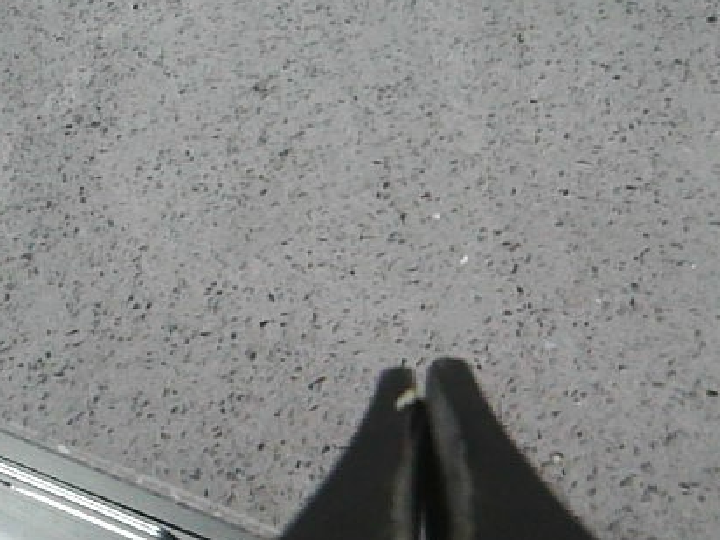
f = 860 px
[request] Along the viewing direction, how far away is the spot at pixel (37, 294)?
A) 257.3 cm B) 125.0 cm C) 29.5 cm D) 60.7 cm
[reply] C)
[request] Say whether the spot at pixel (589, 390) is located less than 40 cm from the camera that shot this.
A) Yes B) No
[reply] A)
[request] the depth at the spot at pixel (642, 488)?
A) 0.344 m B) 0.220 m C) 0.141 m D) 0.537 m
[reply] B)
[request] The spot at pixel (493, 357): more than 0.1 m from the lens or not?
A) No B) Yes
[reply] B)
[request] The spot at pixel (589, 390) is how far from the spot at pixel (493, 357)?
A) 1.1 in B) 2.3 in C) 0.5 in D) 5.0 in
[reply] A)
